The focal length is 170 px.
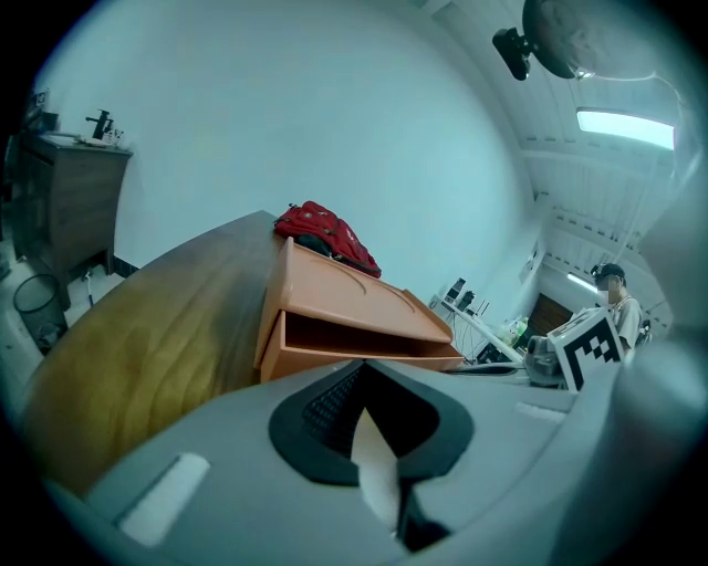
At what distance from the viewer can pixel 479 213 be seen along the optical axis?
4.163ft

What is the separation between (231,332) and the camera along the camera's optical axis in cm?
13.1

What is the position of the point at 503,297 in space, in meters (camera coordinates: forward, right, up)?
(1.805, 1.970, -0.215)

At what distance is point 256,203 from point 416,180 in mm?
953

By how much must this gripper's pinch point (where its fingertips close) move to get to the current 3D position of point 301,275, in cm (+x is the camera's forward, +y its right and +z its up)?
(5.1, -6.3, 5.9)

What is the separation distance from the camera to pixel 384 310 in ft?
0.64

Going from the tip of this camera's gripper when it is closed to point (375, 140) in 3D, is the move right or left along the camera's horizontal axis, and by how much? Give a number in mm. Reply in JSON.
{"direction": "right", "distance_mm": 97}

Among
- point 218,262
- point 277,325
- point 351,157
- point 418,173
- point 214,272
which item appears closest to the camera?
point 277,325

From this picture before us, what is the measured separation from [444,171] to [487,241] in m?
0.99

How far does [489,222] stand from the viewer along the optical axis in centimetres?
137.2

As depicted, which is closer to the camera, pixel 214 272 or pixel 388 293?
pixel 214 272

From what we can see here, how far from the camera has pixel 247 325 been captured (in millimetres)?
149

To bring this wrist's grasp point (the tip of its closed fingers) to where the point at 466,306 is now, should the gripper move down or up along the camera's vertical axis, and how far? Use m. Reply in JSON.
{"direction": "down", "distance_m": 0.173}

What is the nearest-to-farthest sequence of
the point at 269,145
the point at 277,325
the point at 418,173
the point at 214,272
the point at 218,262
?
the point at 277,325 < the point at 214,272 < the point at 218,262 < the point at 269,145 < the point at 418,173

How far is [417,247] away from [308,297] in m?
1.20

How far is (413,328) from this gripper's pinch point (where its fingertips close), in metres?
0.09

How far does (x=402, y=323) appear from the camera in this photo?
18.2 centimetres

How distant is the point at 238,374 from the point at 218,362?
0.02 m

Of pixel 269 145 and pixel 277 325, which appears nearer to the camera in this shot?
pixel 277 325

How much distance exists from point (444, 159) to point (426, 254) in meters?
0.72

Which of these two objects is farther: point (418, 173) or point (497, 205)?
point (497, 205)

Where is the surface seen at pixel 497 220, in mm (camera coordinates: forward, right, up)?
(1407, 1493, 653)

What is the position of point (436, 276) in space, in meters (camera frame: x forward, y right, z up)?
(1.407, 0.712, 0.044)

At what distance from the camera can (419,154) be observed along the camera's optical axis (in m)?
0.87

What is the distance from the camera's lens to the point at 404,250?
3.808 feet

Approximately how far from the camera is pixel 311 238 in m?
0.48

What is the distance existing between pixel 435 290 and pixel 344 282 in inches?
58.38
